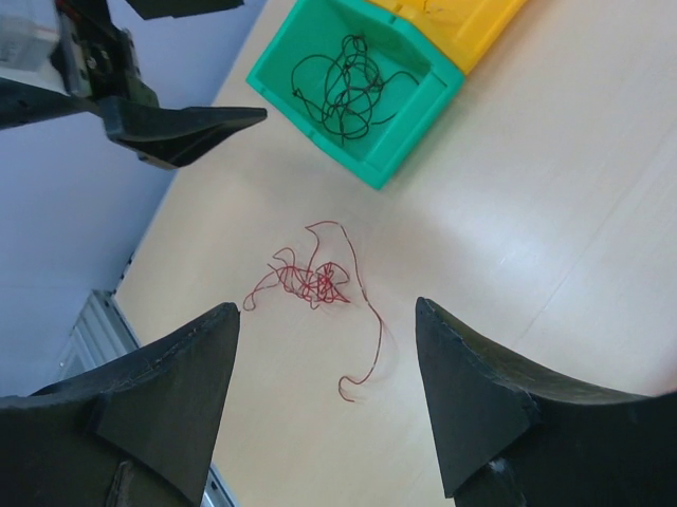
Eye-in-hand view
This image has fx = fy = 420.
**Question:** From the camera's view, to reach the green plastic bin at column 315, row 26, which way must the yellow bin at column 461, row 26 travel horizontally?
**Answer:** left

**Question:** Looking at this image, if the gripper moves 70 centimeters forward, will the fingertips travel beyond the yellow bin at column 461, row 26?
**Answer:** yep

